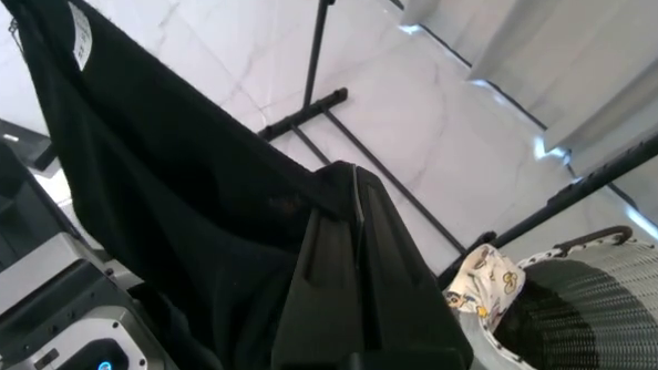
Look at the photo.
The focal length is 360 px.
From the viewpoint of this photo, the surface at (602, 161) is 128.5 cm away.
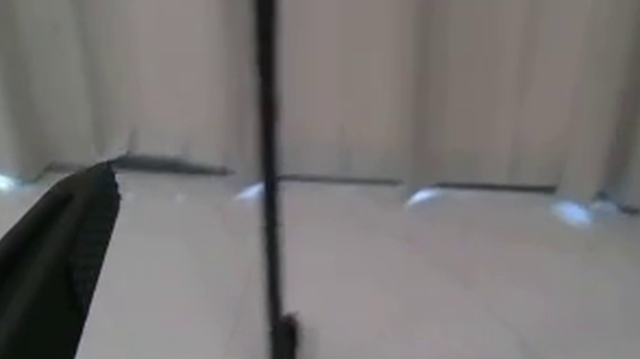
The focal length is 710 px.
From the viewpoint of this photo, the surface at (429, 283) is 139.5 cm away.
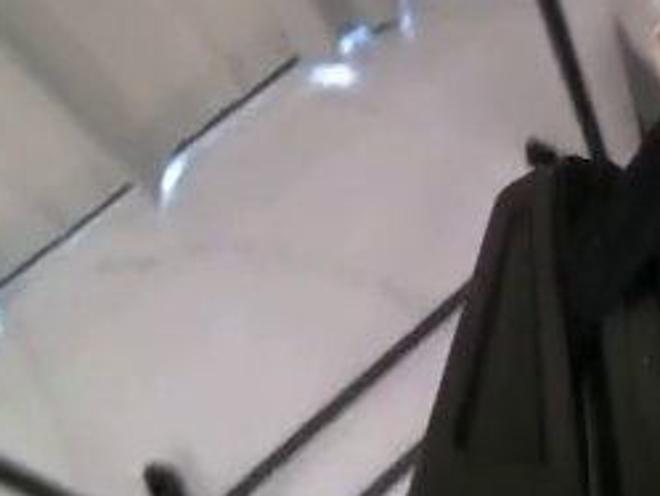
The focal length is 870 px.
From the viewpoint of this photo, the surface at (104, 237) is 166.1 cm away.
